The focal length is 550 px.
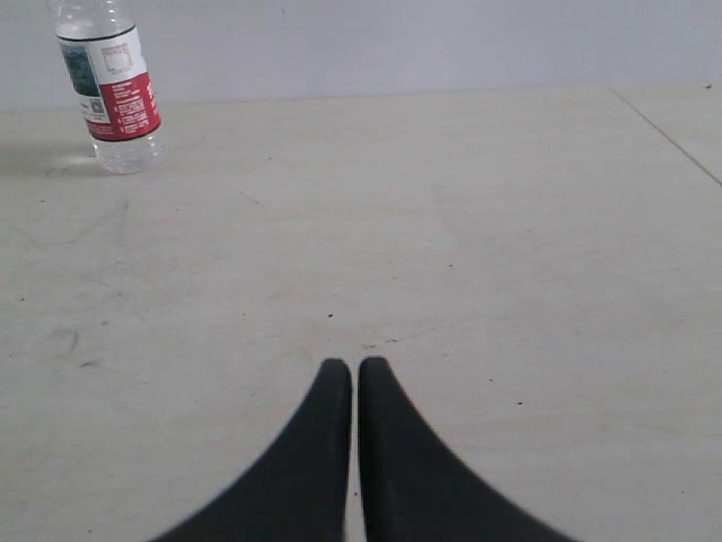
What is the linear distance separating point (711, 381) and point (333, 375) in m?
0.29

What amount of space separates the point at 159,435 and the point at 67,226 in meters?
0.23

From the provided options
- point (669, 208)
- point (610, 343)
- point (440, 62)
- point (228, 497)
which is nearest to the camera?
point (228, 497)

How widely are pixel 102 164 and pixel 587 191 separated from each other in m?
0.43

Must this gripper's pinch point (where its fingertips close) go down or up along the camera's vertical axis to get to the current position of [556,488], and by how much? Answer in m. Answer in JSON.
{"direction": "down", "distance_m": 0.083}

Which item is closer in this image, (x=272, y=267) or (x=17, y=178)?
(x=272, y=267)

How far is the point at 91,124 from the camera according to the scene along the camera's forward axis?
0.48 meters

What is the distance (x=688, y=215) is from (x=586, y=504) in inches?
11.14

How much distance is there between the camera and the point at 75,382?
32.6 centimetres

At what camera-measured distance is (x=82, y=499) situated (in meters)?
0.27

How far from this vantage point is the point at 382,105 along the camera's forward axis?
626 millimetres

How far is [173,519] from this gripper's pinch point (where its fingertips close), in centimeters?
18.9

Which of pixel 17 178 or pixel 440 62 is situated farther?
pixel 440 62

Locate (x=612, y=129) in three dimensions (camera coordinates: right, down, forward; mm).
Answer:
(257, -120, 569)

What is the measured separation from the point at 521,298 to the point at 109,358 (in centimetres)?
26.4

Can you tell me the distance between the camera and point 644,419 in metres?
0.30

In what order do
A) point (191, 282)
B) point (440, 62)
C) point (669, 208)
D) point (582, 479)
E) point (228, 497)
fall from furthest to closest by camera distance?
point (440, 62) → point (669, 208) → point (191, 282) → point (582, 479) → point (228, 497)

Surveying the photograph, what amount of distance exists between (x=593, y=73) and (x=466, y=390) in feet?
1.58

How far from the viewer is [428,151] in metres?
0.54

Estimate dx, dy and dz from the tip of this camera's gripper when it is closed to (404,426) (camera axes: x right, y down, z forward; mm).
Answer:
(8, -4, -33)

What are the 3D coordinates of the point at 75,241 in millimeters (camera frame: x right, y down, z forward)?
(-221, -5, 435)

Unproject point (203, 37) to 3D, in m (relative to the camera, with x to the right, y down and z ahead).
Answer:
(-0.164, -0.222, 0.591)

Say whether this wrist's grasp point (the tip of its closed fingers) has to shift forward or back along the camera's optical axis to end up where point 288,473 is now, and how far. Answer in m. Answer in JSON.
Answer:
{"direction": "back", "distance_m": 0.046}

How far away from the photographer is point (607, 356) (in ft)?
1.09

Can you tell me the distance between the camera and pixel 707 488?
10.49 inches

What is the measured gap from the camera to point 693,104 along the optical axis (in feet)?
2.01
